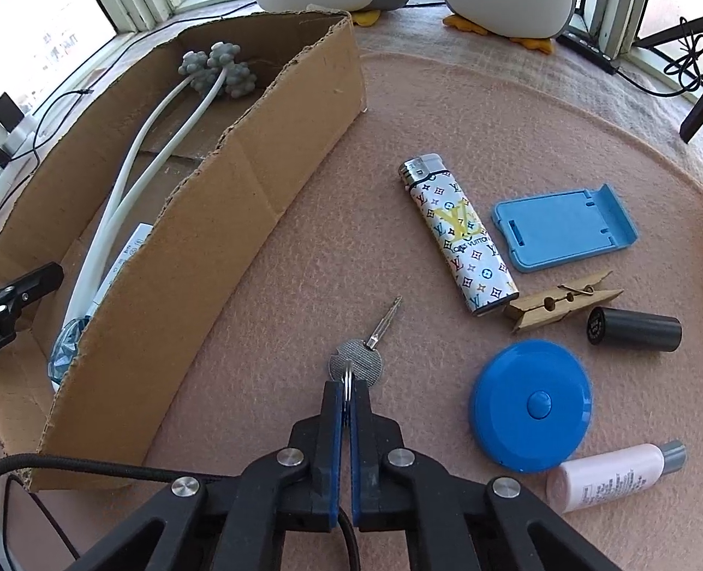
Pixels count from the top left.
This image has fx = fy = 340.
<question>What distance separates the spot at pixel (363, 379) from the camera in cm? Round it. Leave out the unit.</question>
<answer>12</answer>
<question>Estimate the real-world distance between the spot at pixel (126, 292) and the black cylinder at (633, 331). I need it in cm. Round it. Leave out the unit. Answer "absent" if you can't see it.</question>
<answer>19</answer>
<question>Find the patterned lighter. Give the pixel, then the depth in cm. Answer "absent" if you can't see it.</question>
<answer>(459, 235), 14 cm</answer>
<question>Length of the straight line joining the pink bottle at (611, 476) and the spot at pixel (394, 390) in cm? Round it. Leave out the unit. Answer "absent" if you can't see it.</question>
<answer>9</answer>
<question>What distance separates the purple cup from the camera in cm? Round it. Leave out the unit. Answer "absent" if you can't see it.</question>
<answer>absent</answer>
